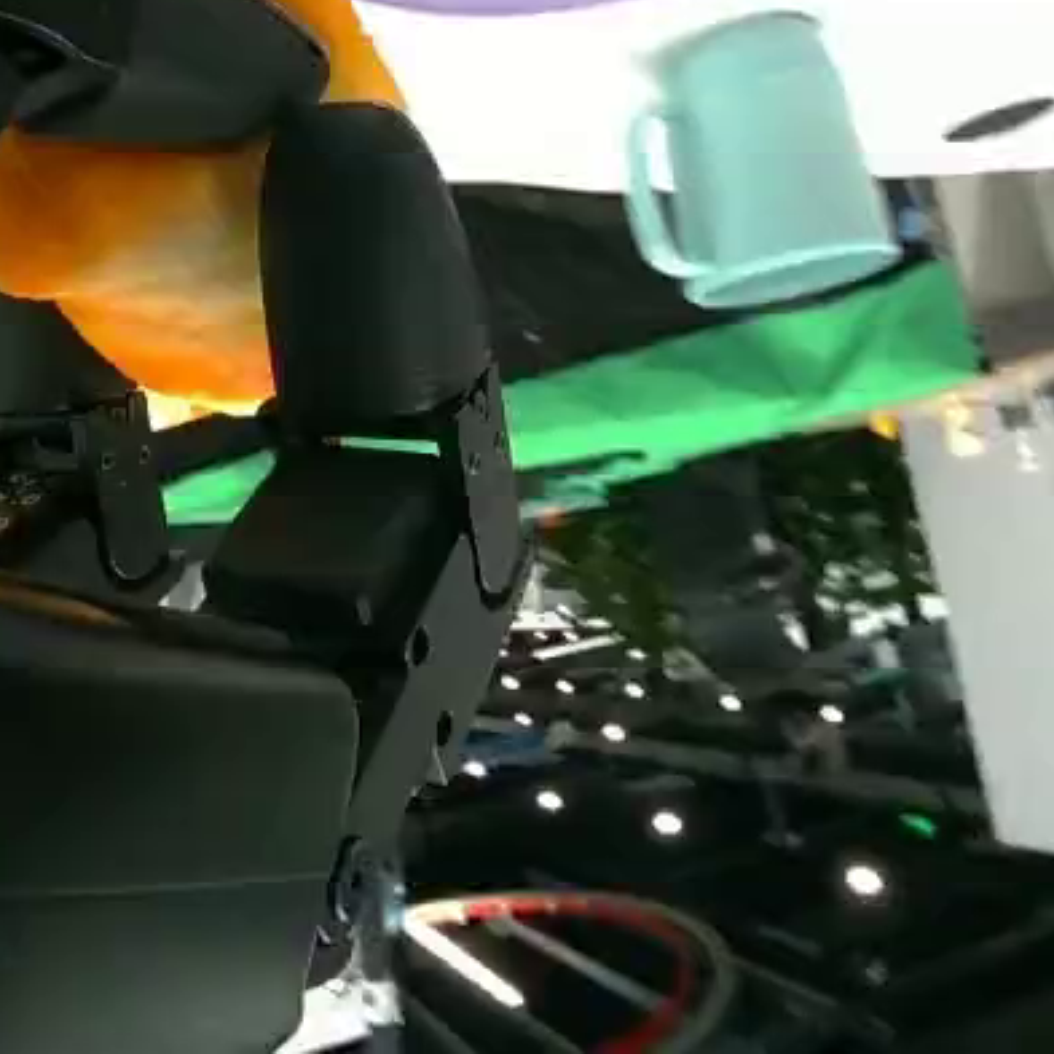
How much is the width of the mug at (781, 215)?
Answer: 8.7 centimetres.
